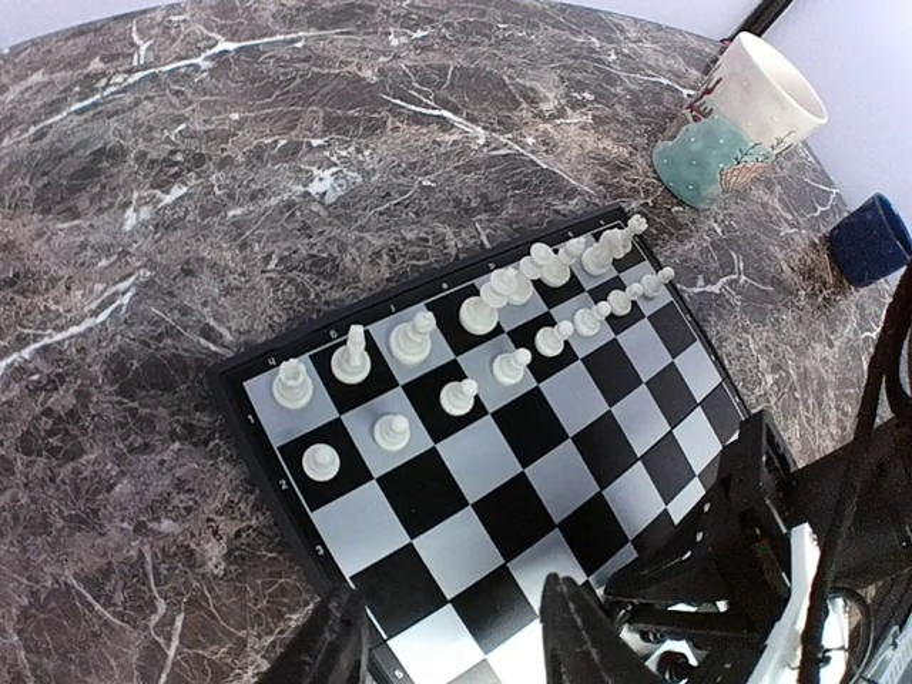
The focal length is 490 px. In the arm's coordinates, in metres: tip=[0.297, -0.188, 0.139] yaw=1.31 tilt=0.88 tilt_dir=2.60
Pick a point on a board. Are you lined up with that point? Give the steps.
Board: at (572, 469)
Where the gripper would land, going straight down: (372, 574)
Gap right in the picture ≈ 0.098 m
Gap up in the picture ≈ 0.048 m
Picture right, in the arm's axes = (cos(yaw), sin(yaw)) = (cos(1.31), sin(1.31)) = (0.258, 0.966)
Picture up, in the arm's axes = (-sin(yaw), cos(yaw)) = (-0.966, 0.258)
Move = gap right × picture right + gap up × picture up = 0.098 × (0.258, 0.966) + 0.048 × (-0.966, 0.258) = (-0.021, 0.107) m
Target = tip + move = (0.297, -0.188) + (-0.021, 0.107) = (0.276, -0.081) m
Length of the move = √((-0.021)² + 0.107²) = 0.109 m
Lined up (within 0.02 m)? 0.109 ≥ 0.02, so no
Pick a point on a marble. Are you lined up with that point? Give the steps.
Marble: at (225, 170)
Where the gripper would land, going straight down: (372, 574)
Gap right in the picture ≈ -0.098 m
Gap up in the picture ≈ 0.214 m
Picture right, in the arm's axes = (cos(yaw), sin(yaw)) = (cos(1.31), sin(1.31)) = (0.258, 0.966)
Picture up, in the arm's axes = (-sin(yaw), cos(yaw)) = (-0.966, 0.258)
Move = gap right × picture right + gap up × picture up = -0.098 × (0.258, 0.966) + 0.214 × (-0.966, 0.258) = (-0.232, -0.039) m
Target = tip + move = (0.297, -0.188) + (-0.232, -0.039) = (0.065, -0.227) m
Length of the move = √((-0.232)² + (-0.039)²) = 0.235 m
Lined up (within 0.02 m)? 0.235 ≥ 0.02, so no
